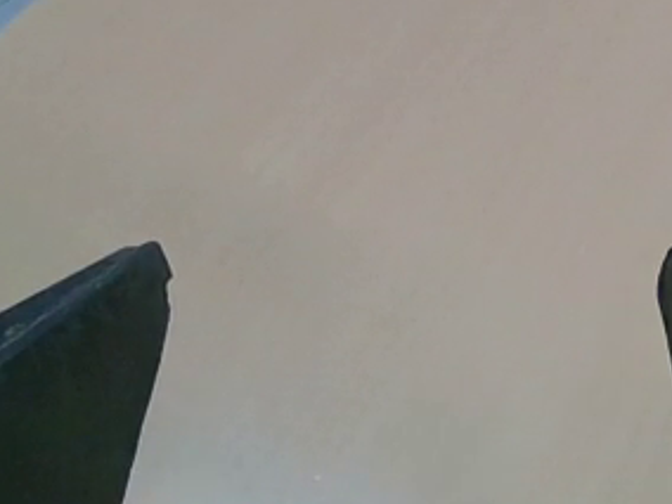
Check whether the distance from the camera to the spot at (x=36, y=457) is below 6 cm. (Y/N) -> N.
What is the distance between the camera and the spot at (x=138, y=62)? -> ~35.4 cm.
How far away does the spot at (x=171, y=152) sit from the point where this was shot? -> ~33.1 cm.
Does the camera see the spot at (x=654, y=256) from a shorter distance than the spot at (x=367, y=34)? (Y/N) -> Y.
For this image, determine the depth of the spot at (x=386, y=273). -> ~30.5 cm.
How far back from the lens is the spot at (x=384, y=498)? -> ~27.1 cm.
